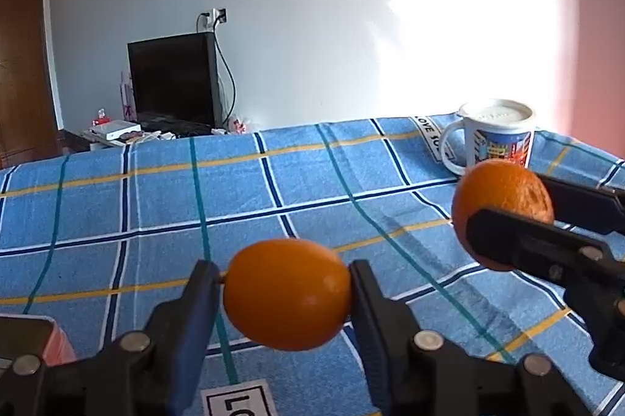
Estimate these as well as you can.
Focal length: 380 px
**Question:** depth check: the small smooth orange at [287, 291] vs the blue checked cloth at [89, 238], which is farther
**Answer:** the blue checked cloth

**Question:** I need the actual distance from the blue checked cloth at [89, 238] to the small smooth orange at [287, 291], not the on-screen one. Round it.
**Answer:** 30 centimeters

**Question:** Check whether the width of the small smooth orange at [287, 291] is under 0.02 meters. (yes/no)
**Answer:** no

